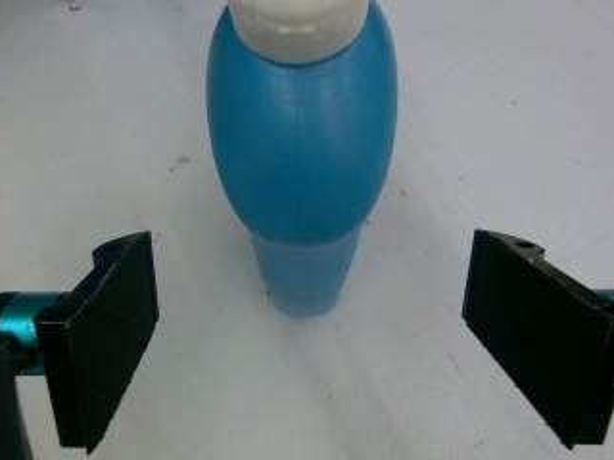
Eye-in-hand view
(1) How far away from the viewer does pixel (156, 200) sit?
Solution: Approximately 27.2 centimetres
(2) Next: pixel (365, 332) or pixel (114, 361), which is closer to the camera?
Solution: Pixel (114, 361)
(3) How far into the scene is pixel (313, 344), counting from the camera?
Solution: Approximately 24.1 centimetres
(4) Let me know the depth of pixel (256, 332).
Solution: Approximately 24.3 centimetres
